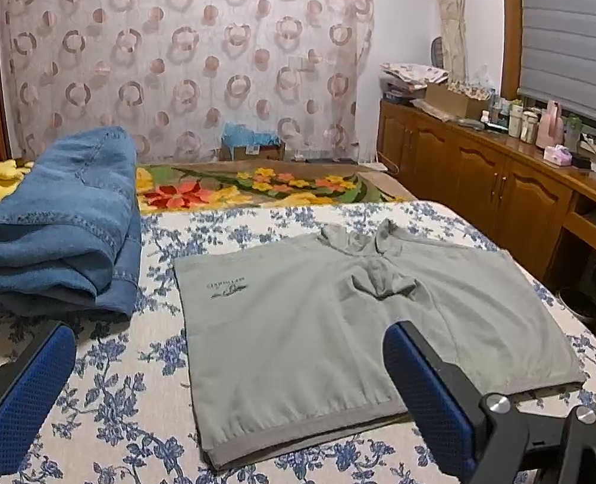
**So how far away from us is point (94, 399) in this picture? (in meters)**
0.223

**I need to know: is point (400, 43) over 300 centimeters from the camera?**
no

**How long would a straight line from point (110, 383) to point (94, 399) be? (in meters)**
0.020

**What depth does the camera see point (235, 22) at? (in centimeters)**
176.7

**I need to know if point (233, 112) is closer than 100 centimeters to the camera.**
no

